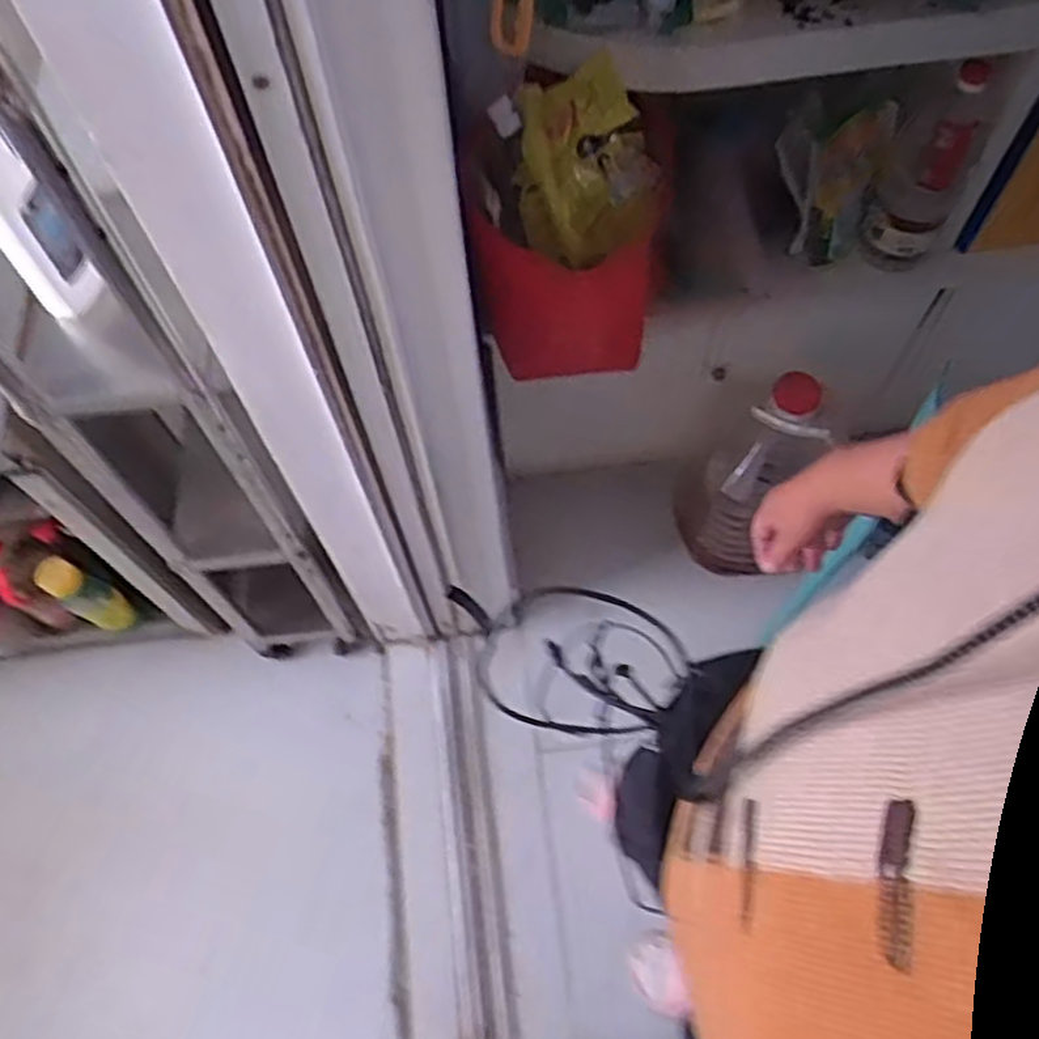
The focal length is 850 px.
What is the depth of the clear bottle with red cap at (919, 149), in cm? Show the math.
Edges: (980, 59), (882, 263)
Actual size: about 30.7 cm
Size in pixels = sqrt((980 - 882)^2 + (263 - 59)^2) = 226 px
Depth = focal length * actual size / size in pixels = 850 * 30.7 / 226 = 115.5 cm
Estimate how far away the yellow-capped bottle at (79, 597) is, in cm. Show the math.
Edges: (35, 567), (138, 624)
Actual size: about 19.0 cm
Size in pixels = sqrt((138 - 35)^2 + (624 - 567)^2) = 118 px
Depth = focal length * actual size / size in pixels = 850 * 19.0 / 118 = 136.9 cm
